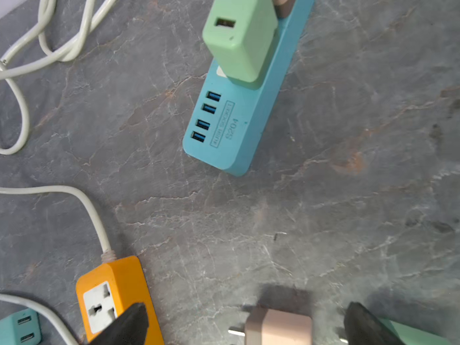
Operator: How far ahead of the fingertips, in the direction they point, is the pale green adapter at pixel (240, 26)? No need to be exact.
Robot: 8 cm more.
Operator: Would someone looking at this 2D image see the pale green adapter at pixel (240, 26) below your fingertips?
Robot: No.
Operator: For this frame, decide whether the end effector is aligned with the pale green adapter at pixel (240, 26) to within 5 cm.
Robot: no
